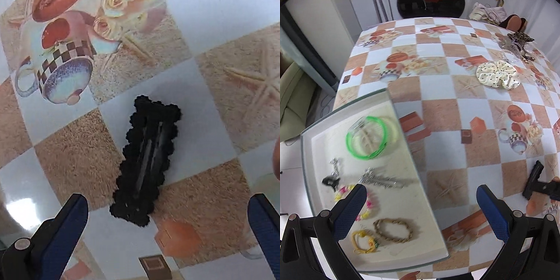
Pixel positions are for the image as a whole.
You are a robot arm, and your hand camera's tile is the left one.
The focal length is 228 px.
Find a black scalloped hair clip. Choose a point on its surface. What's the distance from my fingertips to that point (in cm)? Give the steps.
Where the fingertips would meet: pixel (169, 199), depth ≈ 12.9 cm
Black scalloped hair clip: pixel (147, 162), depth ≈ 13.0 cm
Ahead = object depth − fingertip depth = 13.0 − 12.9 = 0.1 cm
Right of the fingertips ≈ -1.2 cm
Down from the fingertips ≈ -2.2 cm
Distance = √(ahead² + right² + down²) = √(0.1² + (-1.2)² + (-2.2)²) = 2.5 cm
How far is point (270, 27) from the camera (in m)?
0.113
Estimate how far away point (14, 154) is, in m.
0.161
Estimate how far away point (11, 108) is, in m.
0.155
